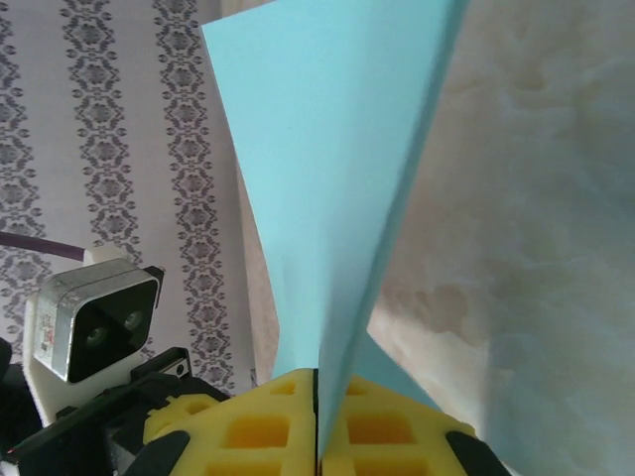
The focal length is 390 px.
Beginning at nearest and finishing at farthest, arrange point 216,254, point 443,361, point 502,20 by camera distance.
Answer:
point 502,20
point 443,361
point 216,254

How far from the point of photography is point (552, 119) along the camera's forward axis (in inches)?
5.15

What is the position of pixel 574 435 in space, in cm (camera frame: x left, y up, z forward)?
(-9.1, -6.8, 13.6)

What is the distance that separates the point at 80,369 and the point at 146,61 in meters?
0.618

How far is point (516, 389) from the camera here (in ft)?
0.519

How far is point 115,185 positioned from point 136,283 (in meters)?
0.546

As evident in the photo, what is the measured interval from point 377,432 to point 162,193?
0.668 m

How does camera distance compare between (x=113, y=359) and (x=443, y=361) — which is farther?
(x=443, y=361)

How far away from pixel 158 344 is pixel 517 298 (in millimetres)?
665

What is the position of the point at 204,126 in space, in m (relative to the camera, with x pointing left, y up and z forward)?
(0.197, 0.202, 0.679)

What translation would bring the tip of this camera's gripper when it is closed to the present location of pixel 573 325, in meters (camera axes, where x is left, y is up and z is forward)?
(-0.087, 0.007, 0.039)

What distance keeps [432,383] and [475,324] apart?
54 millimetres

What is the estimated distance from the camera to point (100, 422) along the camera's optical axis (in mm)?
171

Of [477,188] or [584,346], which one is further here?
[477,188]

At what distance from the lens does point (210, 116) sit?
68.0cm

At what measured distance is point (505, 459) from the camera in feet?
0.553

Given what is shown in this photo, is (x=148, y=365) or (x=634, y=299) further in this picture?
(x=148, y=365)

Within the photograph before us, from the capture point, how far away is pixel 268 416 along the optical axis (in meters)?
0.070

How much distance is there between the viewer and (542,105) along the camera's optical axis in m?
0.134

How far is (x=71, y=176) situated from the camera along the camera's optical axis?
0.615 m

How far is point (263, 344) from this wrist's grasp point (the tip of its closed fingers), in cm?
55.4

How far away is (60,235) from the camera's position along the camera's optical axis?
0.617 meters

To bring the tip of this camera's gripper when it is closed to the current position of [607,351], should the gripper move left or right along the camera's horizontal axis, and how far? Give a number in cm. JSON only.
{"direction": "right", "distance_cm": 9.1}

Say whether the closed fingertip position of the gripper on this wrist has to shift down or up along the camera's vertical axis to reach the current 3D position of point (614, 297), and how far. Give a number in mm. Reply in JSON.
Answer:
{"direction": "up", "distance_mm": 18}

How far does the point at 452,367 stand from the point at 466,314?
32 millimetres

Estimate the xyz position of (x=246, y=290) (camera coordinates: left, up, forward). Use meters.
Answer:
(0.134, -0.090, 0.736)

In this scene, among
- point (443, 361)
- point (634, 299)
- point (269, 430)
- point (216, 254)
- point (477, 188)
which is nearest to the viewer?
point (269, 430)
